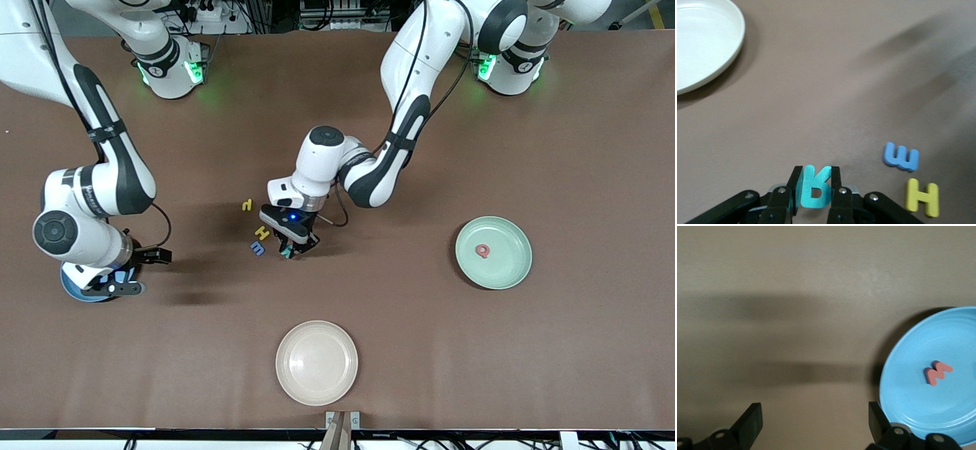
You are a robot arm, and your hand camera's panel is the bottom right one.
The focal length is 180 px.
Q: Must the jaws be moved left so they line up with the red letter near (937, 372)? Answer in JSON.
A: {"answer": false}
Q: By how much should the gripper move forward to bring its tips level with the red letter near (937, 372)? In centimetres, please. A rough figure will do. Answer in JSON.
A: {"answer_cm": 7}
